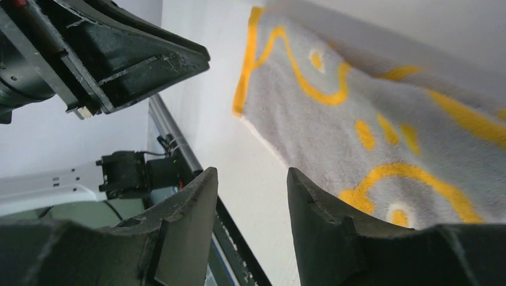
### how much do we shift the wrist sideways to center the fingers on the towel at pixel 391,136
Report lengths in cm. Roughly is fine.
9 cm to the right

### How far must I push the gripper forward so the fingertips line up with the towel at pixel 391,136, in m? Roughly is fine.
0.02 m

